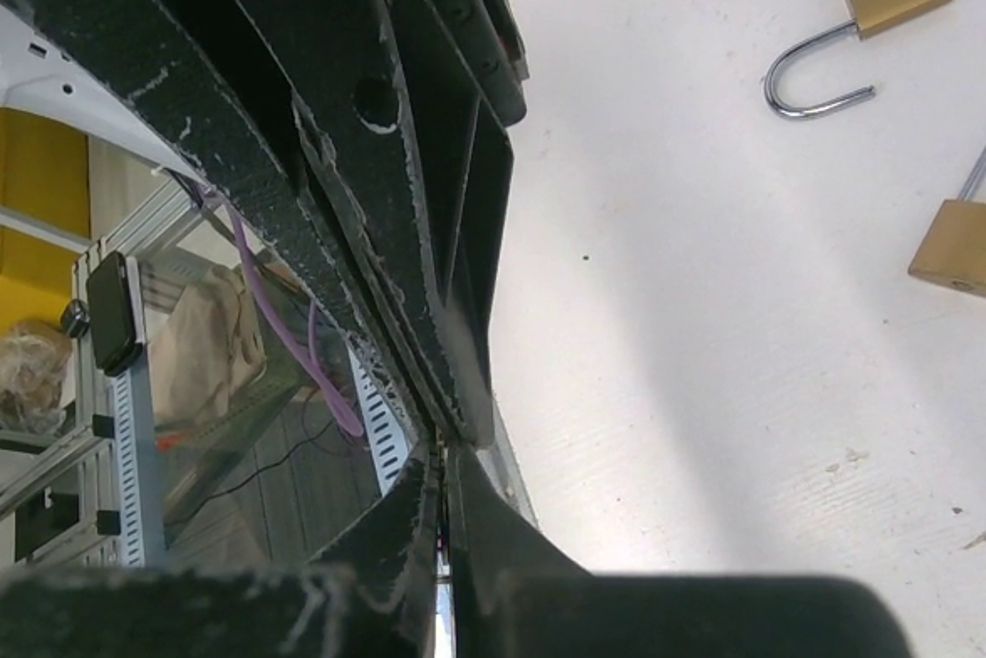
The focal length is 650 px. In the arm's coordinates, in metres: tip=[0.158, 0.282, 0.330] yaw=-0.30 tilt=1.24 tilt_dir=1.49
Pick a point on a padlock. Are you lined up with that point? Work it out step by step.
Padlock: at (949, 259)
Spot straight below the gripper: (721, 528)
Offset right in the image ≈ 0.140 m
Offset up in the image ≈ 0.140 m
Image right, in the arm's axes = (cos(yaw), sin(yaw)) = (cos(-0.30), sin(-0.30)) = (0.955, -0.296)
Image up, in the arm's axes = (-sin(yaw), cos(yaw)) = (0.296, 0.955)
Move = offset right · image right + offset up · image up = 0.140 · (0.955, -0.296) + 0.140 · (0.296, 0.955) = (0.175, 0.092) m
Target = tip + move = (0.158, 0.282) + (0.175, 0.092) = (0.333, 0.374) m
Length of the move = √(0.175² + 0.092²) = 0.198 m
Lined up (within 0.02 m)? 0.198 ≥ 0.02, so no
